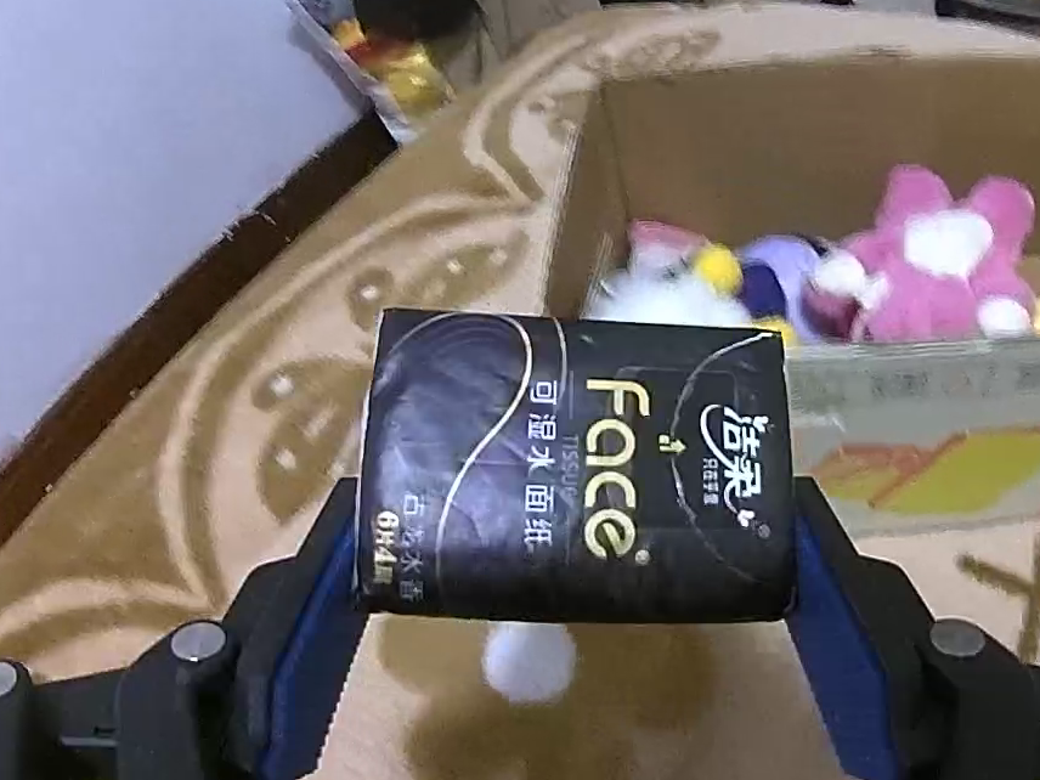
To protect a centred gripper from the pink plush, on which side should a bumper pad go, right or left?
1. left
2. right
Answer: 2
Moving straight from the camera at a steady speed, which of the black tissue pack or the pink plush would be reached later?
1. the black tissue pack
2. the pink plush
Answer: 2
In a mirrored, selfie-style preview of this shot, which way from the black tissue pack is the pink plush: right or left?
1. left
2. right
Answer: 1
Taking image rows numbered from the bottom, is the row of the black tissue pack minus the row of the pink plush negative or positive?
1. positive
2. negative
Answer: 2
